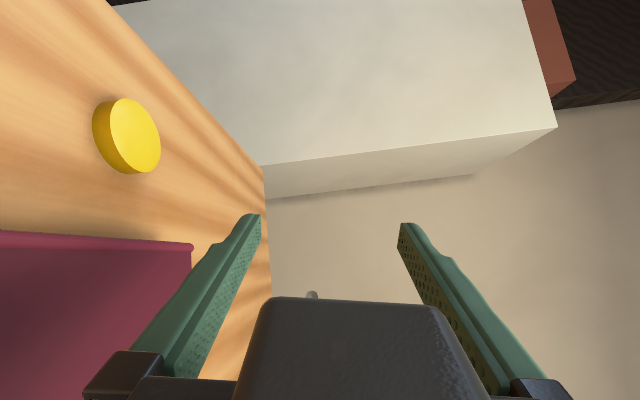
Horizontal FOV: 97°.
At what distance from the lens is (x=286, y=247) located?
43.03 inches

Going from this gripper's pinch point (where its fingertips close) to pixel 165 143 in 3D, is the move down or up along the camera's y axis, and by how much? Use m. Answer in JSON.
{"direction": "up", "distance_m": 0.074}

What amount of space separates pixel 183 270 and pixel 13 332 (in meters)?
0.112

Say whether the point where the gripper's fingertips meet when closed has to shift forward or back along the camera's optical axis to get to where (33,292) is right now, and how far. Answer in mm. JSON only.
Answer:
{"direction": "back", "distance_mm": 61}

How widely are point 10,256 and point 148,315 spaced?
8.2cm

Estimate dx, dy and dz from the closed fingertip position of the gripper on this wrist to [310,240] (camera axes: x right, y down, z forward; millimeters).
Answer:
(-42, 137, 924)

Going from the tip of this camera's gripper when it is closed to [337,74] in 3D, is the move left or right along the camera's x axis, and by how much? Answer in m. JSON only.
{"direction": "right", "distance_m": 0.040}

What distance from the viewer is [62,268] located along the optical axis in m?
0.119

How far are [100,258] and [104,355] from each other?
4.5 centimetres

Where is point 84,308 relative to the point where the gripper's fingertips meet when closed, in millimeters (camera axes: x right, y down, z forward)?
(-111, 30, -41)

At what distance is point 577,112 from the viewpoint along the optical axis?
1115mm

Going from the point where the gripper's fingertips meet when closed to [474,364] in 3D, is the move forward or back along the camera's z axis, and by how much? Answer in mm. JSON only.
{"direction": "back", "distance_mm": 86}

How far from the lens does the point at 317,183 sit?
0.947 metres

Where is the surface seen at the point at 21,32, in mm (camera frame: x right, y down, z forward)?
(-162, -91, 154)

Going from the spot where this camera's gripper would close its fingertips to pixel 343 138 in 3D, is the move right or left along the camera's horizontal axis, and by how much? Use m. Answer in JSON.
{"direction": "right", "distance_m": 0.052}

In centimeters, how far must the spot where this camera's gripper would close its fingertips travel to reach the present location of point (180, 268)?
11.9

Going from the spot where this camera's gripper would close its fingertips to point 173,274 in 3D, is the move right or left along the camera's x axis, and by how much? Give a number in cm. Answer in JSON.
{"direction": "left", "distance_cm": 10.8}

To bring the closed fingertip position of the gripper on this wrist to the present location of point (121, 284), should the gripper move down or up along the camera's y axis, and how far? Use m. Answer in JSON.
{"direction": "down", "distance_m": 0.026}

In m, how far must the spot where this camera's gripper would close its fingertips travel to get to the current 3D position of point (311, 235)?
0.936

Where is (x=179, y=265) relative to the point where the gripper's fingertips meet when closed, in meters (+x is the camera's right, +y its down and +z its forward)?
(-0.108, 0.029, 0.038)
